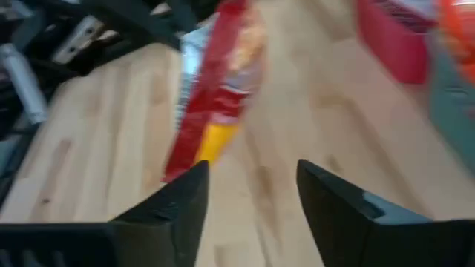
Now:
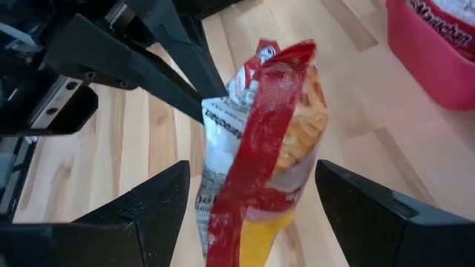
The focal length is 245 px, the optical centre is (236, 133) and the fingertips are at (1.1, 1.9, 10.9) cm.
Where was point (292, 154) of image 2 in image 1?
[241, 60]
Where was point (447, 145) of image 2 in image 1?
[401, 110]
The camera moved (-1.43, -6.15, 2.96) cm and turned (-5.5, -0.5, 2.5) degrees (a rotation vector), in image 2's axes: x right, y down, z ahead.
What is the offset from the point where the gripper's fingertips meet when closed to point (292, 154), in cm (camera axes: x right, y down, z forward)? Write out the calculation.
Same point in image 1: (241, 60)
Lens distortion: small
With the camera's turn undone = (241, 60) rotated by (5.5, 0.5, -2.5) degrees = (240, 33)
Parallax in y = 33 - 154 = -121 px
Pixels from centre = 33 - 133 = -100 px
Depth = (focal length × move down - pixels from centre × move ahead) / parallax = (245 × (-6.15) - (-100) × 2.96) / (-121) = (-1506.75 - (-296)) / (-121) = -1210.75 / (-121) = 10.0 cm
Right of the camera = (x - centre x) × depth / focal length = (292 - 236) × 10.0 / 245 = 2.3 cm
Down from the camera = (y - centre y) × depth / focal length = (154 - 133) × 10.0 / 245 = 0.9 cm
From the fingertips = (right, down, depth) - fingertips = (2.3, 0.9, 10.0) - (1.1, 1.9, 10.9) = (1.2, -1.0, -0.9) cm
Between the fingers? maybe
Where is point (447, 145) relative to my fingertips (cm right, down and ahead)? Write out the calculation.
Same point in image 1: (401, 110)
Lens distortion: small
With the camera's turn undone = (401, 110) rotated by (5.5, 0.5, -2.5) degrees = (405, 78)
Parallax in y = 78 - 145 = -67 px
Pixels from centre = 78 - 133 = -55 px
Depth = (focal length × move down - pixels from centre × move ahead) / parallax = (245 × (-6.15) - (-55) × 2.96) / (-67) = (-1506.75 - (-162.8)) / (-67) = -1343.95 / (-67) = 20.1 cm
Right of the camera ≈ 17.7 cm
Down from the camera ≈ 1.0 cm
From the fingertips = (right, down, depth) - fingertips = (17.7, 1.0, 20.1) - (1.1, 1.9, 10.9) = (16.6, -0.9, 9.2) cm
Between the fingers? no
